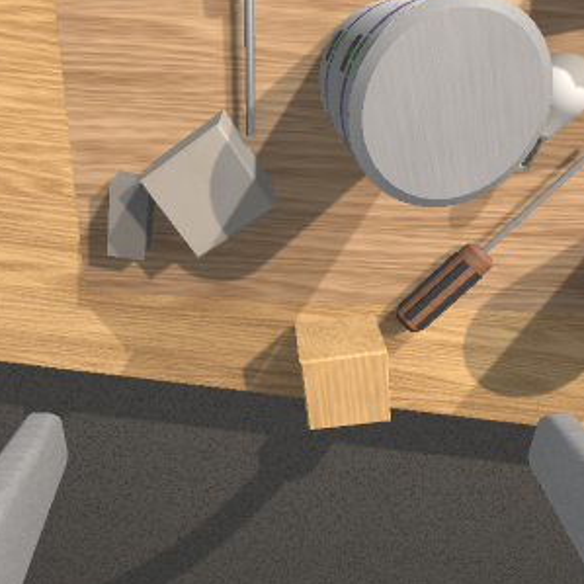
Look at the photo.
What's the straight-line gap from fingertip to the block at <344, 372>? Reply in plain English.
Roughly 21.0 centimetres.
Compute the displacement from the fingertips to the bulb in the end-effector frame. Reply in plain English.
You'd move 13.5 centimetres to the right, 4.5 centimetres up and 19.6 centimetres forward.
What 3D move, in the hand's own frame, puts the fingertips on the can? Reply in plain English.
You'd move 5.0 centimetres to the right, 5.6 centimetres up and 10.8 centimetres forward.
